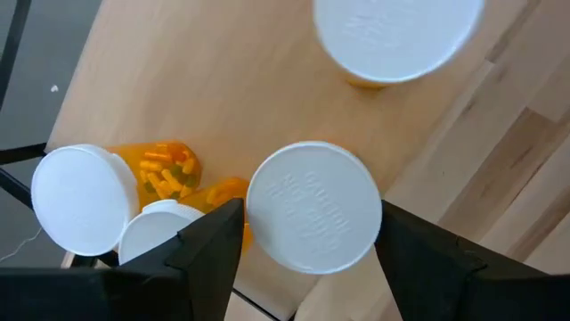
What distance separates the white cap at (313, 201) from the camera (centimeters)? A rough figure will do. Reply in plain English. Answer: From where the picture was taken, the white cap at (313, 201) is about 9 centimetres away.
The white cap at (313, 201): how wide (centimeters)? A rough figure will do. Reply in plain English. Answer: The breadth of the white cap at (313, 201) is about 4 centimetres.
